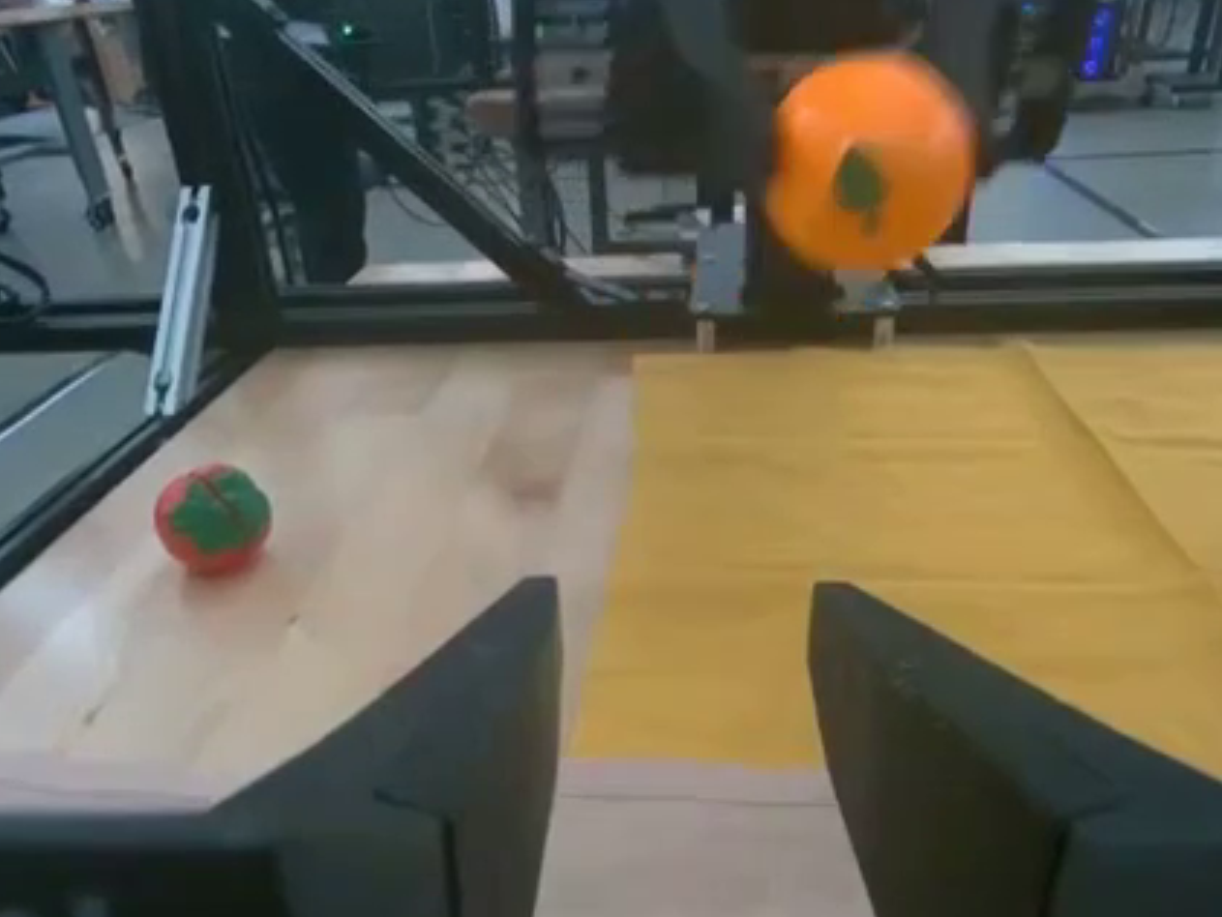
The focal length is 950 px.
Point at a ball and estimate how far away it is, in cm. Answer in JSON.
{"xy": [213, 503], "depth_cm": 37.6}
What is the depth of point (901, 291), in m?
0.588
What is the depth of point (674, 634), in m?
0.338
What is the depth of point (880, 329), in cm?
55.9
